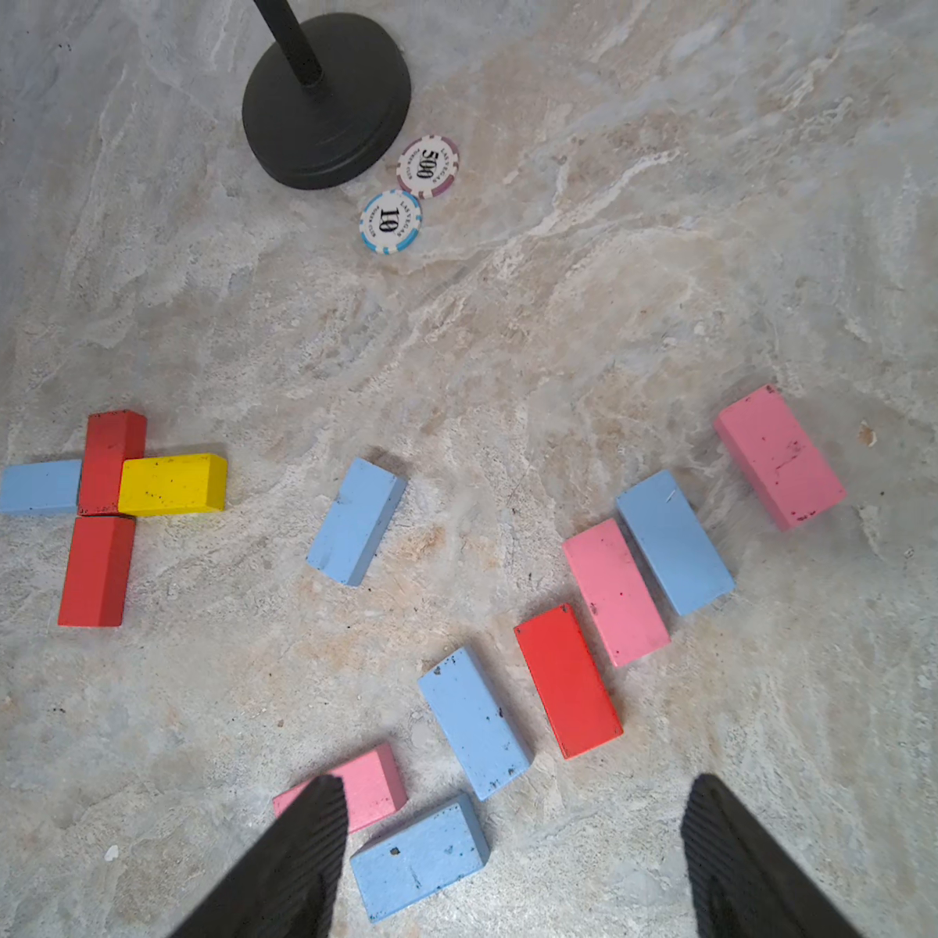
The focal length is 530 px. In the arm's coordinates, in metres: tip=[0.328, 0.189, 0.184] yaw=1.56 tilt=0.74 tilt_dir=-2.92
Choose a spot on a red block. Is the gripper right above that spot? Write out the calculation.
Red block: at (576, 701)
Where the gripper would land: (582, 702)
Gap right in the picture ≈ -0.003 m
Gap up in the picture ≈ 0.000 m
Picture right, in the arm's axes = (cos(yaw), sin(yaw)) = (cos(1.56), sin(1.56)) = (0.011, 1.000)
Picture up, in the arm's axes = (-sin(yaw), cos(yaw)) = (-1.000, 0.011)
Move = gap right · picture right + gap up · picture up = -0.003 · (0.011, 1.000) + 0.000 · (-1.000, 0.011) = (0.000, -0.003) m
Goal = tip + move = (0.328, 0.189) + (0.000, -0.003) = (0.328, 0.186) m
Length of the move = √(0.000² + (-0.003)²) = 0.003 m
Lined up (within 0.02 m)? 0.003 < 0.02, so yes
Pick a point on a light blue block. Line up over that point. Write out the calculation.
Light blue block: at (357, 519)
Where the gripper would land: (582, 702)
Gap right in the picture ≈ -0.117 m
Gap up in the picture ≈ 0.083 m
Picture right, in the arm's axes = (cos(yaw), sin(yaw)) = (cos(1.56), sin(1.56)) = (0.011, 1.000)
Picture up, in the arm's axes = (-sin(yaw), cos(yaw)) = (-1.000, 0.011)
Move = gap right · picture right + gap up · picture up = -0.117 · (0.011, 1.000) + 0.083 · (-1.000, 0.011) = (-0.084, -0.116) m
Goal = tip + move = (0.328, 0.189) + (-0.084, -0.116) = (0.244, 0.073) m
Length of the move = √((-0.084)² + (-0.116)²) = 0.143 m
Lined up before moving (within 0.02 m)? 0.143 ≥ 0.02, so no
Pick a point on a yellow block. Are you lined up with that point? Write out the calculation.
Yellow block: at (164, 483)
Where the gripper would land: (582, 702)
Gap right in the picture ≈ -0.241 m
Gap up in the picture ≈ 0.106 m
Picture right, in the arm's axes = (cos(yaw), sin(yaw)) = (cos(1.56), sin(1.56)) = (0.011, 1.000)
Picture up, in the arm's axes = (-sin(yaw), cos(yaw)) = (-1.000, 0.011)
Move = gap right · picture right + gap up · picture up = -0.241 · (0.011, 1.000) + 0.106 · (-1.000, 0.011) = (-0.109, -0.240) m
Goal = tip + move = (0.328, 0.189) + (-0.109, -0.240) = (0.219, -0.051) m
Length of the move = √((-0.109)² + (-0.240)²) = 0.264 m
Lined up (within 0.02 m)? 0.264 ≥ 0.02, so no
